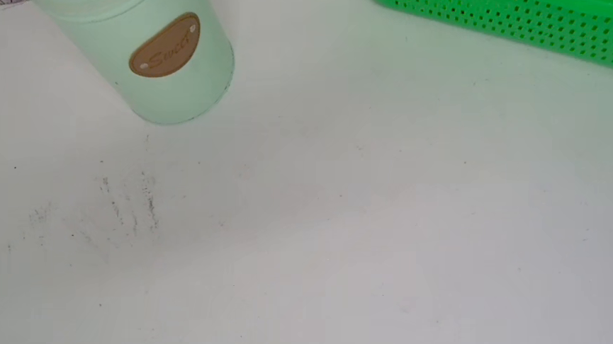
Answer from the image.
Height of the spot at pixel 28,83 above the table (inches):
0.0
